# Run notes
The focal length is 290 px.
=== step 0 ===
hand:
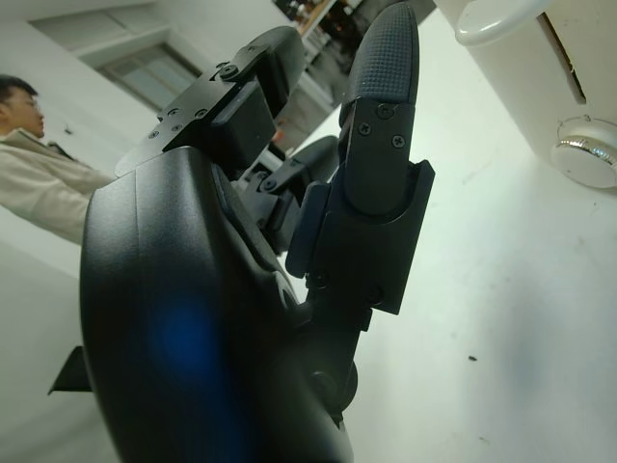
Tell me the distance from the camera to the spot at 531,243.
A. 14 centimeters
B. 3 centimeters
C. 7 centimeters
A
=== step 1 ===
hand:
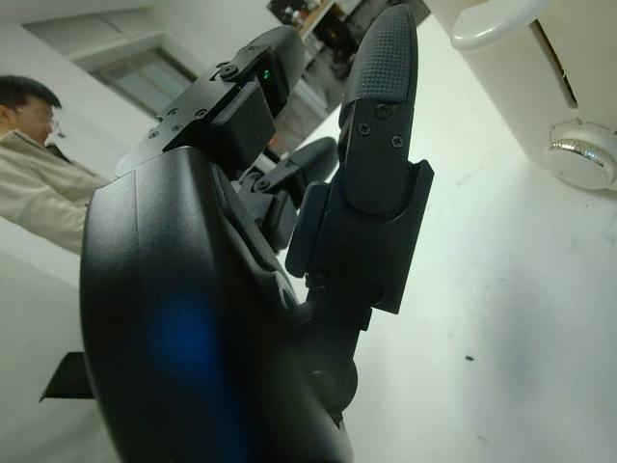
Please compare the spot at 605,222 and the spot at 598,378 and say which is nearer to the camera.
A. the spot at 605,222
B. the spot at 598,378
B
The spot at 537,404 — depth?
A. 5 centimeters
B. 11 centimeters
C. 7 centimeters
B
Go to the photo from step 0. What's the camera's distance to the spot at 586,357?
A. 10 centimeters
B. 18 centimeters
A
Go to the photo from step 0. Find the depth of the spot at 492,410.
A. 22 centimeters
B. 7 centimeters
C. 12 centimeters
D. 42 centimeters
C
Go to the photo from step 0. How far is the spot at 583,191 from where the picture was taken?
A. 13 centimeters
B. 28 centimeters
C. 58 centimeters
A
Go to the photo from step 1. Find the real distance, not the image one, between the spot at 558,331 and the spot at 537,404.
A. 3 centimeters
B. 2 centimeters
A
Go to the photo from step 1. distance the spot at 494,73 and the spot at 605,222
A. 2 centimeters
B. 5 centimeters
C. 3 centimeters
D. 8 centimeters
D
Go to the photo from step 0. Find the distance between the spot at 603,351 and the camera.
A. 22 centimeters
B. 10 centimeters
B
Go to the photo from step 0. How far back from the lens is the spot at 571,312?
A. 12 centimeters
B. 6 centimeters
A
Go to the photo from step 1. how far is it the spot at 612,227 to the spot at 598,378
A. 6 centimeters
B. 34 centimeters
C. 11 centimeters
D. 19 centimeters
A
